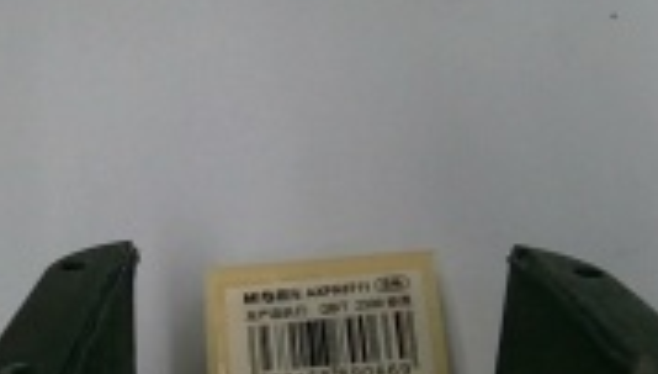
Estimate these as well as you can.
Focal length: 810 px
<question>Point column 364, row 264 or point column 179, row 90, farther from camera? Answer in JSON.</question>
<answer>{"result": "point column 179, row 90"}</answer>
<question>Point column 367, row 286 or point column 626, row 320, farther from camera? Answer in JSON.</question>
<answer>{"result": "point column 367, row 286"}</answer>
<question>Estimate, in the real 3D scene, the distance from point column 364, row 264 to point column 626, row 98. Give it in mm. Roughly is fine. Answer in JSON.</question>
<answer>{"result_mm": 56}</answer>
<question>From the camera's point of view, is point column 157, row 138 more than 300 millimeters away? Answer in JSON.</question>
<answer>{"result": false}</answer>
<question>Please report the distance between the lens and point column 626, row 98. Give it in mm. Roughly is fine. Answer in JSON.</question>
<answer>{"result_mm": 138}</answer>
